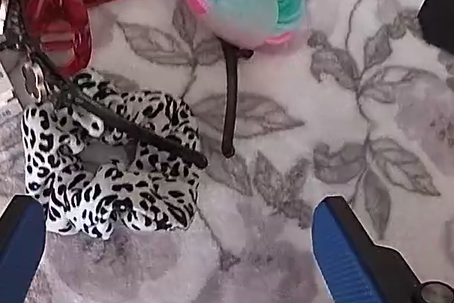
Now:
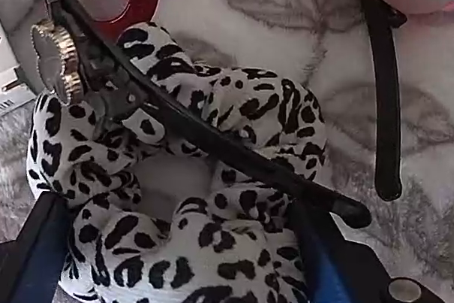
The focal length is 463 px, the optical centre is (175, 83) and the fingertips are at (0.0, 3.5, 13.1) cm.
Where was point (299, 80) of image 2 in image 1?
[177, 94]
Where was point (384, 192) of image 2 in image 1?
[225, 153]
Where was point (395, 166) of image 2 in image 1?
[233, 138]
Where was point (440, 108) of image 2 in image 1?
[281, 107]
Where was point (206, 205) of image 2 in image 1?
[130, 167]
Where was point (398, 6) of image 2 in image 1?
[238, 45]
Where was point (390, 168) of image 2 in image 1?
[229, 139]
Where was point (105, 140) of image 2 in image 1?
[72, 133]
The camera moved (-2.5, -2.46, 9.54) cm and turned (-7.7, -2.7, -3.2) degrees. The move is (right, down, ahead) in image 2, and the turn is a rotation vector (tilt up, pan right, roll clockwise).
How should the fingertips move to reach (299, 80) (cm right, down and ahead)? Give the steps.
Same point in image 1: (177, 94)
Lens distortion: small
Without the rotation = (177, 94) rotated by (7.7, 2.7, 3.2) degrees = (200, 32)
Parallax in x = 200 - 299 = -99 px
Pixels from centre = 200 - 175 = 25 px
Depth = (focal length * move right - pixels from centre * move ahead) / parallax = (463 * (-2.5) - 25 * 9.54) / (-99) = (-1157.5 - 238.5) / (-99) = -1396 / (-99) = 14.1 cm
Right of the camera = (x - centre x) * depth / focal length = (299 - 175) * 14.1 / 463 = 3.8 cm
Down from the camera = (y - centre y) * depth / focal length = (80 - 83) * 14.1 / 463 = -0.1 cm
From the fingertips = (right, down, depth) - fingertips = (3.8, -0.1, 14.1) - (0.0, 3.5, 13.1) = (3.8, -3.6, 1.0) cm
Between the fingers? no
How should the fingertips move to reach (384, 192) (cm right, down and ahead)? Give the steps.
Same point in image 1: (225, 153)
Lens distortion: too large to triangulate
Depth by eye ≈ 11.5 cm
Right of the camera ≈ 5.7 cm
Down from the camera ≈ 3.0 cm
From the fingertips = (right, down, depth) - fingertips = (5.7, 3.0, 11.5) - (0.0, 3.5, 13.1) = (5.7, -0.5, -1.6) cm
Between the fingers? no
